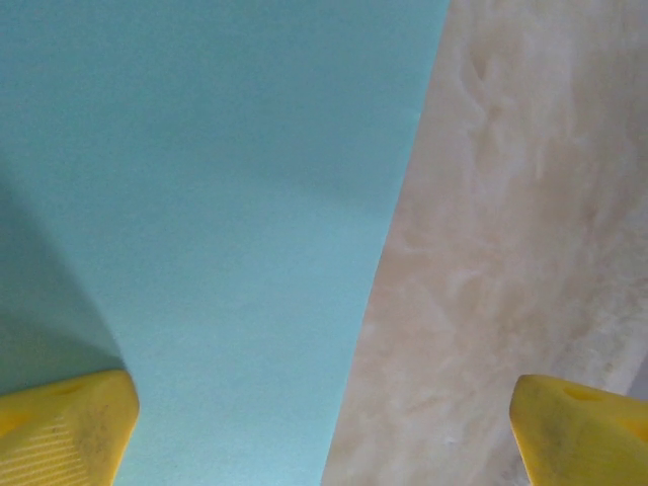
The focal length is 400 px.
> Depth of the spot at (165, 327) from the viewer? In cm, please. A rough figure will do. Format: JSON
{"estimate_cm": 9}
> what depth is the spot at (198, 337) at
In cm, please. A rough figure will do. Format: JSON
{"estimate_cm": 10}
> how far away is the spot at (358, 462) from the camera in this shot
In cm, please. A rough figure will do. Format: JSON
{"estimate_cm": 17}
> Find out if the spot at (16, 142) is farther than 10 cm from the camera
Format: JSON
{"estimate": false}
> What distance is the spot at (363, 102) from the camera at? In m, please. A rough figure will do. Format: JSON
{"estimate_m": 0.11}
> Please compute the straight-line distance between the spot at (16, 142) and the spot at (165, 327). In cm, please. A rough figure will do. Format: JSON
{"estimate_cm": 5}
